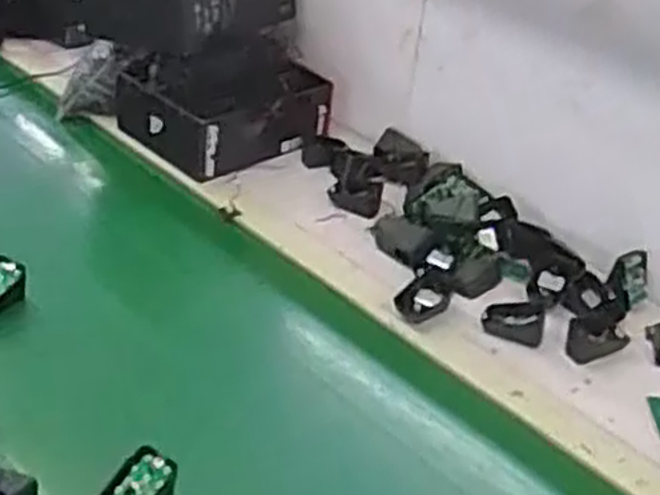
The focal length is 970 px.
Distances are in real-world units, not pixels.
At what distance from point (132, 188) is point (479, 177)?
1.584ft

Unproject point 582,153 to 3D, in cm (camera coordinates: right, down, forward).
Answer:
(31.5, -11.7, 120.0)

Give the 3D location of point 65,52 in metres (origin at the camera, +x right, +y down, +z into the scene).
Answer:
(-0.427, -0.316, 1.576)

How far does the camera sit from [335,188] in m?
1.293

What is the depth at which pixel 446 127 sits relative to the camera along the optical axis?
4.354 ft

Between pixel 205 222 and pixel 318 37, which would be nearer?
pixel 205 222

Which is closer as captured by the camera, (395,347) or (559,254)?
(395,347)

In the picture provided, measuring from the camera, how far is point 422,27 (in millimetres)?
1291

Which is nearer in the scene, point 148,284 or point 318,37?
point 148,284

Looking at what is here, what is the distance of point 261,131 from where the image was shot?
1326 millimetres

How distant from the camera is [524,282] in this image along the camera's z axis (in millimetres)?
1141

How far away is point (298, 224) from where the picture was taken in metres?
1.232

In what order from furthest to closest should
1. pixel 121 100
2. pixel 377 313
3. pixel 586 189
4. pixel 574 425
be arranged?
1. pixel 121 100
2. pixel 586 189
3. pixel 377 313
4. pixel 574 425

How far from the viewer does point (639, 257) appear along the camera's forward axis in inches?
45.18

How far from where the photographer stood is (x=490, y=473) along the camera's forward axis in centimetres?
91.8

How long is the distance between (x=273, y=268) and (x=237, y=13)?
1.240ft

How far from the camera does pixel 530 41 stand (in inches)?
46.85

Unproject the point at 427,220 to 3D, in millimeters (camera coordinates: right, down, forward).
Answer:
(122, -34, 1205)

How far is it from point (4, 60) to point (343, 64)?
565 millimetres

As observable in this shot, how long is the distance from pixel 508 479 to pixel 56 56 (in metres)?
1.018

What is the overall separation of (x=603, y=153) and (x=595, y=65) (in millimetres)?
109

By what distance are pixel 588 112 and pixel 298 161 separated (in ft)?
1.337

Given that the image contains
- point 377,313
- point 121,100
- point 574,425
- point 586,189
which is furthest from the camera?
point 121,100
